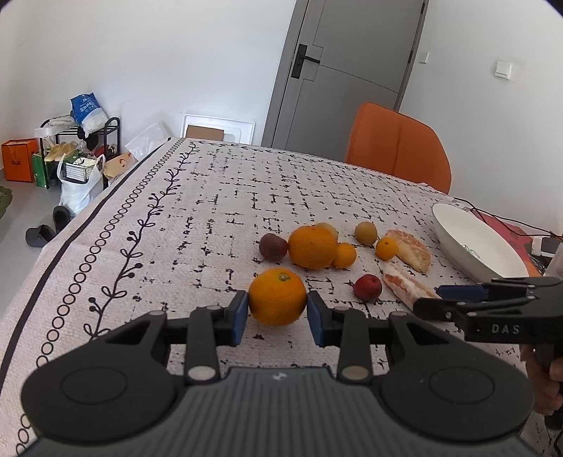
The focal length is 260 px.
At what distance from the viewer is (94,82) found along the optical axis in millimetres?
1225

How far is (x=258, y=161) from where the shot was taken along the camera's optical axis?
42.6 centimetres

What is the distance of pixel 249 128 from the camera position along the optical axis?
1.586 meters

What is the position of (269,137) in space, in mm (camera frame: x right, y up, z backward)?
(-69, 638, -1642)

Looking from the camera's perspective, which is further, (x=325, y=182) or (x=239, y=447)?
(x=325, y=182)

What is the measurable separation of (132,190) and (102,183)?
1423mm

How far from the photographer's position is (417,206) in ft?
1.427

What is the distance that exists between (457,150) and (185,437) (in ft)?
4.838

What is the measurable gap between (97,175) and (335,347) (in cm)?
157.4

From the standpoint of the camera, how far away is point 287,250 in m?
0.231

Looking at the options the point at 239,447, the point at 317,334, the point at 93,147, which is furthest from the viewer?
the point at 93,147

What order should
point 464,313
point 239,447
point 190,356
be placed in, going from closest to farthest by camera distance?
point 239,447 → point 190,356 → point 464,313

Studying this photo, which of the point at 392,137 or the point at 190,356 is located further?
the point at 392,137

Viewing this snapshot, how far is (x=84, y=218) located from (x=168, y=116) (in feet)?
5.148

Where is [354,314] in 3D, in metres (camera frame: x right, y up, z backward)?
(0.030, -0.032, -0.098)

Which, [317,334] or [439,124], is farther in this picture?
[439,124]

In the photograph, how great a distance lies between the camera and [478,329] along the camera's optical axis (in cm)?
13.1

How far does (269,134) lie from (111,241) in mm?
1584

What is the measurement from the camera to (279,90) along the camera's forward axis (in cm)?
147.0

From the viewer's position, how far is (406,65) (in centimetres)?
139.3

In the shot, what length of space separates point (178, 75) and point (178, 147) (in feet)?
4.407

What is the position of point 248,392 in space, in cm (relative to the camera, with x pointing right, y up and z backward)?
(-0.7, -3.6, -5.2)

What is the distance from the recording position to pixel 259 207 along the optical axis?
29.6 centimetres
